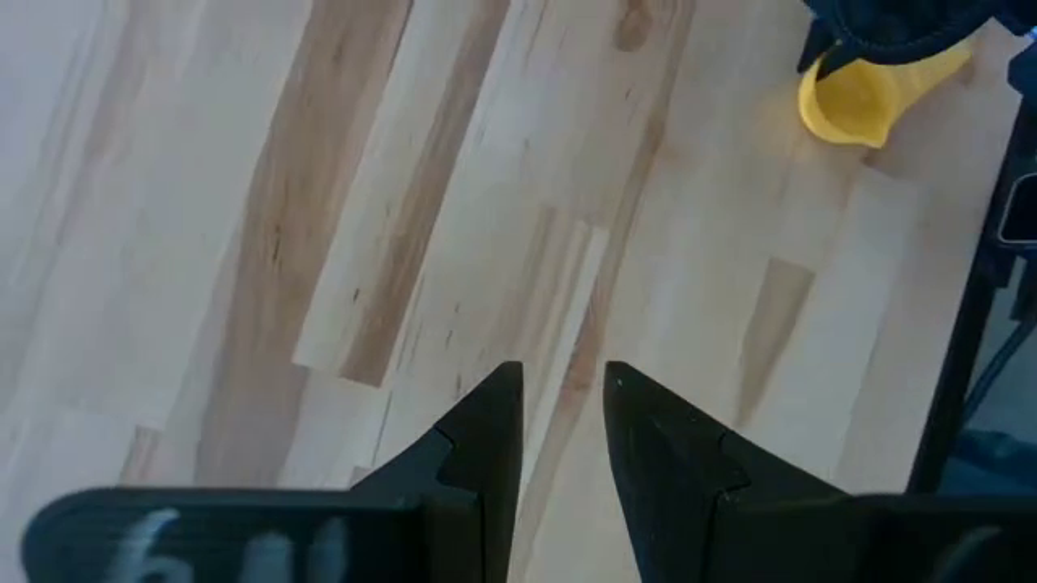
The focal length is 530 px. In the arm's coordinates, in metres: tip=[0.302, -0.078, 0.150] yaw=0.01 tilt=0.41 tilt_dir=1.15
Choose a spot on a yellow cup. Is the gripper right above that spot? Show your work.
Yellow cup: pixel (854, 104)
Spot straight below the gripper: (486, 341)
Gap right in the picture ≈ 0.203 m
Gap up in the picture ≈ 0.129 m
Picture right, in the arm's axes = (cos(yaw), sin(yaw)) = (cos(0.01), sin(0.01)) = (1.000, 0.010)
Picture up, in the arm's axes = (-sin(yaw), cos(yaw)) = (-0.010, 1.000)
Move = gap right × picture right + gap up × picture up = 0.203 × (1.000, 0.010) + 0.129 × (-0.010, 1.000) = (0.202, 0.131) m
Goal = tip + move = (0.302, -0.078) + (0.202, 0.131) = (0.504, 0.053) m
Distance to move = √(0.202² + 0.131²) = 0.241 m
Lined up (within 0.02 m)? 0.241 ≥ 0.02, so no
